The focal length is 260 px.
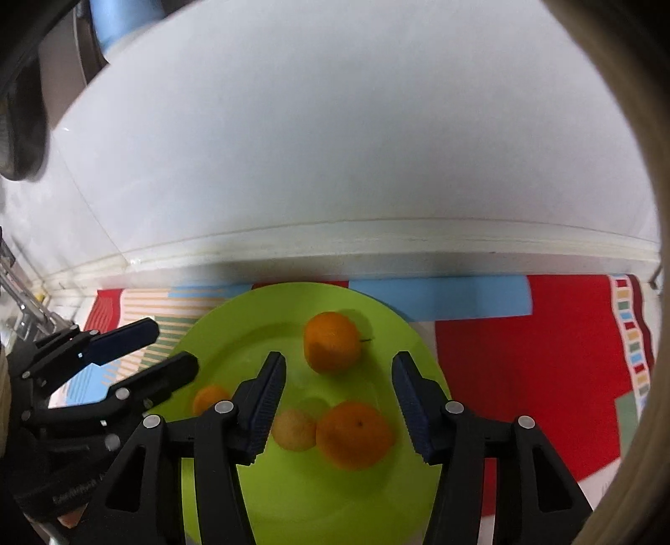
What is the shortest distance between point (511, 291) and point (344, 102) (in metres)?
0.19

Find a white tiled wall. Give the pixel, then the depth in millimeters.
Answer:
(335, 146), 140 millimeters

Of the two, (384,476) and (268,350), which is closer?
(384,476)

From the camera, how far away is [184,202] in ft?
0.58

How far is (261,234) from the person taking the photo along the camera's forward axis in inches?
7.86

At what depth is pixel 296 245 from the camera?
198 mm

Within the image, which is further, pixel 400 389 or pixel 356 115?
pixel 356 115

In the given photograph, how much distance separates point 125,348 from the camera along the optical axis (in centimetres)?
11.9

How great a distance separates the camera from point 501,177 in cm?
13.9

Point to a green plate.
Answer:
[251, 503]

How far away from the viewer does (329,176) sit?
157 mm

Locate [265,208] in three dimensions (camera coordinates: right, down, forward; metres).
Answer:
(-0.054, -0.060, 0.180)

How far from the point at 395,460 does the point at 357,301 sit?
112mm

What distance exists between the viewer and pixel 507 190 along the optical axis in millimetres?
146

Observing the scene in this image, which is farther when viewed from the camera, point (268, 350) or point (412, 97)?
point (268, 350)

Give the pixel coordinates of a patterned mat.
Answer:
[523, 356]

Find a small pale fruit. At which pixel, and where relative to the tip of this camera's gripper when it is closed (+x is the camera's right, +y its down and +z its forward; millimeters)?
(294, 429), offset (-27, 44, 1)

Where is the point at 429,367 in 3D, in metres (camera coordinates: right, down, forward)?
(0.056, 0.049, 0.148)

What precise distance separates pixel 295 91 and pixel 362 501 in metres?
0.24

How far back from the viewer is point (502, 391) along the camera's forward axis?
143mm

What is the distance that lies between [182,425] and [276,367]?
0.156ft
